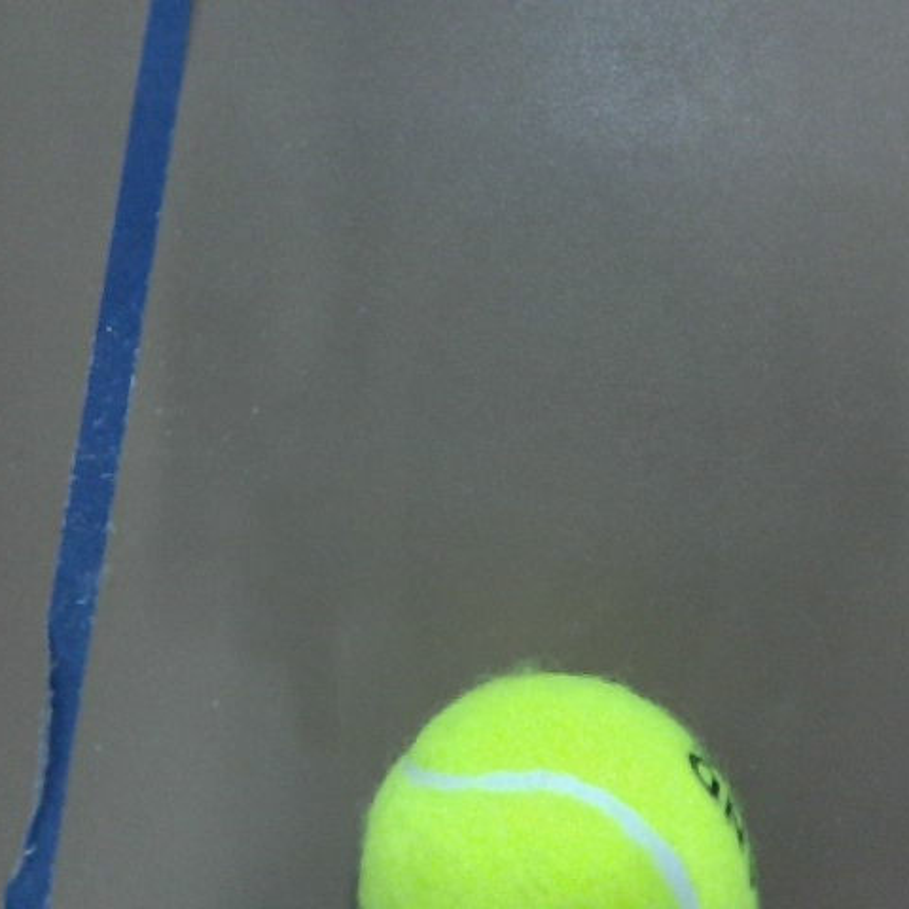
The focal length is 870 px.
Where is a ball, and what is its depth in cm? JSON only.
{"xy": [553, 790], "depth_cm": 13.9}
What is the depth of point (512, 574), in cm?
19.4
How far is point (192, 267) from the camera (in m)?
0.195
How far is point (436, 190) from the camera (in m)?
0.195
